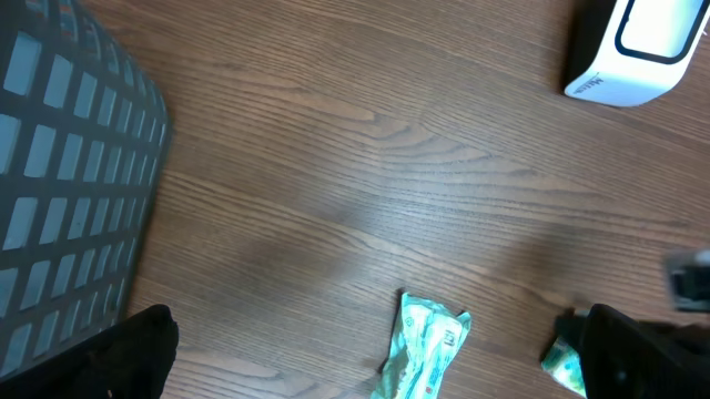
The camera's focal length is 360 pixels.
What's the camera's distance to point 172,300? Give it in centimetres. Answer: 36
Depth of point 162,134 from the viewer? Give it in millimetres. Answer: 320
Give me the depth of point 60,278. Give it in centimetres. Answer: 22
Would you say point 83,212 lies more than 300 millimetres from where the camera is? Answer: No.
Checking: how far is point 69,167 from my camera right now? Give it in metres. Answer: 0.20
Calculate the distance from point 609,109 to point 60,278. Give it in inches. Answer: 20
